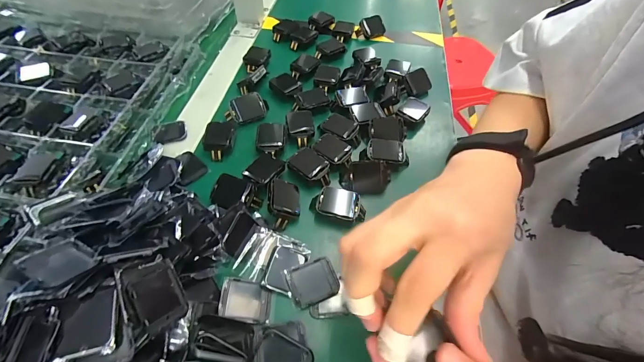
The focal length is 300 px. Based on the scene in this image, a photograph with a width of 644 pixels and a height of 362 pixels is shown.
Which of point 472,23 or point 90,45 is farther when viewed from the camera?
point 472,23

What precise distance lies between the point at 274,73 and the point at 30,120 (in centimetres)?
29.0

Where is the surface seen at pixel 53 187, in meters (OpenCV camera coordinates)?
(-0.262, 0.007, 0.295)

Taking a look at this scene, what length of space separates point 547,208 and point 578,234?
0.06m

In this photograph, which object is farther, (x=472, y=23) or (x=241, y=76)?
(x=472, y=23)

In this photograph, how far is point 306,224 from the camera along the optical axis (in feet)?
0.98

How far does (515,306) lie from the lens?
0.30 meters

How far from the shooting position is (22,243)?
0.737 feet

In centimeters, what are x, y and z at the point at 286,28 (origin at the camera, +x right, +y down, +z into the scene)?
(-5.5, -23.9, 47.5)

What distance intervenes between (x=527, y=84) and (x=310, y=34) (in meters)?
0.31

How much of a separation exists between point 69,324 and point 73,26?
0.44m

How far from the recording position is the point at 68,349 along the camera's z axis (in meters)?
0.17

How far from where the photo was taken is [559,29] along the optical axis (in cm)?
25.4

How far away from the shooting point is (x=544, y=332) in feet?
0.81

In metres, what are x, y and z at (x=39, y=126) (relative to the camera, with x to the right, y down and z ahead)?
(-0.306, -0.059, 0.327)

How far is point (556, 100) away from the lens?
10.03 inches

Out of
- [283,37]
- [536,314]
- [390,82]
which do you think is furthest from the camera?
[283,37]

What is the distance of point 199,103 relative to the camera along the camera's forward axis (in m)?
0.39

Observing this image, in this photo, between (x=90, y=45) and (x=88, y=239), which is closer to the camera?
(x=88, y=239)

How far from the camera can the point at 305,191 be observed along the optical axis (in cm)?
31.8

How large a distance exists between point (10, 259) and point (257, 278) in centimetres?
17.5

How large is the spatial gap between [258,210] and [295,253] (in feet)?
0.20

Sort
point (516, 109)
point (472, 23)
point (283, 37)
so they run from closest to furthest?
point (516, 109), point (283, 37), point (472, 23)
